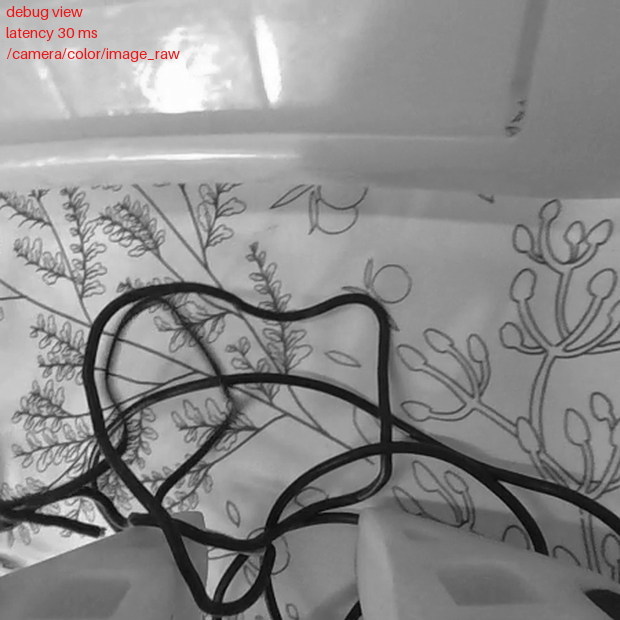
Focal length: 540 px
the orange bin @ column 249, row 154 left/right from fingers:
left by 0.5 cm
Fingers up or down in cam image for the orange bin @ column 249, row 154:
up
